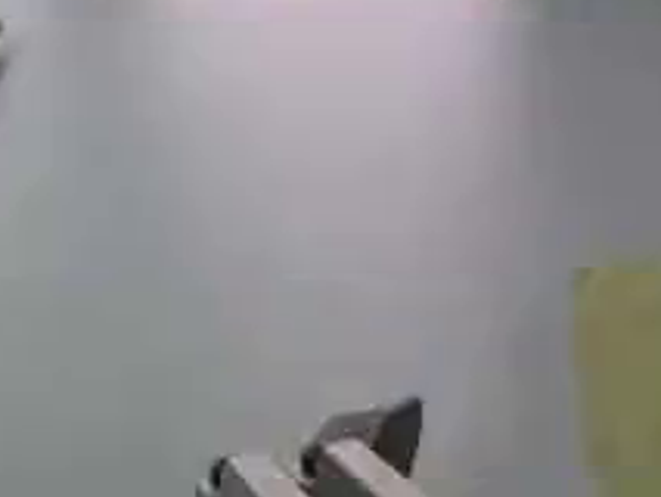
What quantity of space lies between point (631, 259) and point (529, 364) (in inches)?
2.60

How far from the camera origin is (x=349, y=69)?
47.8 cm

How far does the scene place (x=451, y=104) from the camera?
1.434 feet

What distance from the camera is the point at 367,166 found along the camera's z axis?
0.39 metres

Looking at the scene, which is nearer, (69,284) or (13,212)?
(69,284)

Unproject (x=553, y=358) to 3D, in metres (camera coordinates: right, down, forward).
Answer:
(0.062, 0.031, 0.280)

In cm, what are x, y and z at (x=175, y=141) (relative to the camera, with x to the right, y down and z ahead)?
(-5.7, -4.2, 41.8)

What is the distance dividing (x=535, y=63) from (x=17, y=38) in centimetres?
24.8

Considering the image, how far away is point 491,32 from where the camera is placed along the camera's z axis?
515 millimetres

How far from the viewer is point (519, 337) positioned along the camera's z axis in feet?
0.95

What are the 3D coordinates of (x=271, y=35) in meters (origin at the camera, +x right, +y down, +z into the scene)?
(-0.027, -0.106, 0.524)

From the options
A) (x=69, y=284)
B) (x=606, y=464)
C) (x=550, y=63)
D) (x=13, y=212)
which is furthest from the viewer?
(x=550, y=63)

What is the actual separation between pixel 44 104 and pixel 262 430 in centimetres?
23.6

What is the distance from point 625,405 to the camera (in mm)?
260

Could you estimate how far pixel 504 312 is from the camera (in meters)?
0.30

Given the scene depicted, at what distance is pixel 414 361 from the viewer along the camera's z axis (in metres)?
0.28

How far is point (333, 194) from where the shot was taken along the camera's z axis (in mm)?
372

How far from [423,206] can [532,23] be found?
21.0 cm

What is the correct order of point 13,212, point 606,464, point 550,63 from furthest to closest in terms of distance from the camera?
1. point 550,63
2. point 13,212
3. point 606,464

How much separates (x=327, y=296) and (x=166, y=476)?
3.17 inches

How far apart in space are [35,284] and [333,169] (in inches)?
4.34

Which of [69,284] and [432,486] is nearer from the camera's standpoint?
[432,486]
